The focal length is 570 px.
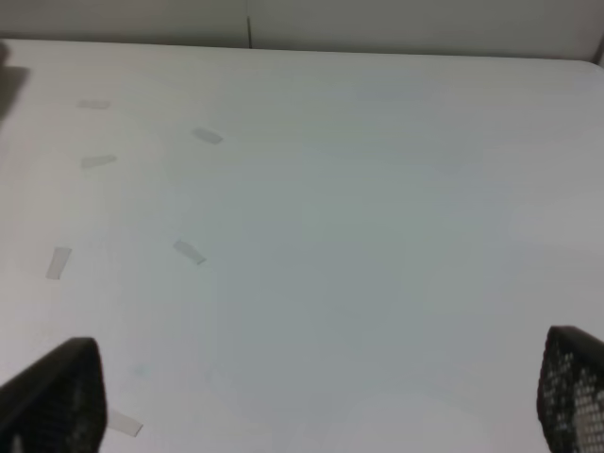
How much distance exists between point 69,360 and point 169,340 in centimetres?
26.9

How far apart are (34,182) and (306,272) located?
0.773 feet

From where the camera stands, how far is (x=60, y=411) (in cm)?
10.0

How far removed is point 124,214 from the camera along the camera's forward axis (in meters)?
0.44

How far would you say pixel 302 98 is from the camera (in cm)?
57.7

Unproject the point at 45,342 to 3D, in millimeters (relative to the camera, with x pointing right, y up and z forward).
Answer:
(-160, -71, 362)

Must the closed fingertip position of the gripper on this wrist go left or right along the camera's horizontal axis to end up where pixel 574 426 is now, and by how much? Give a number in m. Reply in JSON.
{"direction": "right", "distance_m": 0.047}

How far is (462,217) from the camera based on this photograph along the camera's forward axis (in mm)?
458

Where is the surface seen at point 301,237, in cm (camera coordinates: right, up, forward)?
(0.1, -0.6, 43.6)

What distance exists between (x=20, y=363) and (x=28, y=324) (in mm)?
31

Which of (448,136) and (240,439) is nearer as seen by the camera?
(240,439)

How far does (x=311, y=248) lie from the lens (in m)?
0.43

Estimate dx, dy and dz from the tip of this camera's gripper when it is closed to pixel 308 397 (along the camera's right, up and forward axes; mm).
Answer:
(0, -71, 225)

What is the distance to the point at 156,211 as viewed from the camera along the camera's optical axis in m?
0.45

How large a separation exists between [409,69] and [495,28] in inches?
4.34

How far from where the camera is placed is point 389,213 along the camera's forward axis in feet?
1.51

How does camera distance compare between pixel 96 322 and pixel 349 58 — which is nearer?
pixel 96 322

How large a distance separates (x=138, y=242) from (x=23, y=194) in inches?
4.33

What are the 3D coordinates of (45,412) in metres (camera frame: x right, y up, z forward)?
(-0.042, -0.030, 0.094)

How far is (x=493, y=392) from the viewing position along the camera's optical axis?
0.35 m

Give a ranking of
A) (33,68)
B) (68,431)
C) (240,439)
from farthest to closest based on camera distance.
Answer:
1. (33,68)
2. (240,439)
3. (68,431)

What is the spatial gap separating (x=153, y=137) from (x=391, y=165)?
0.21m

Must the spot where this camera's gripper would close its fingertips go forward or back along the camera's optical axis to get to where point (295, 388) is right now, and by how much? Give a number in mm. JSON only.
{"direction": "forward", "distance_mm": 228}

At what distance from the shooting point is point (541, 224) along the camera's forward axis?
0.46m

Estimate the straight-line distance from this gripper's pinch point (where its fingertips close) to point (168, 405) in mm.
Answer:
242

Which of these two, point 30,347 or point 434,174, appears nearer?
point 30,347

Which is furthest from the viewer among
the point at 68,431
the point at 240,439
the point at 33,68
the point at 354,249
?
the point at 33,68
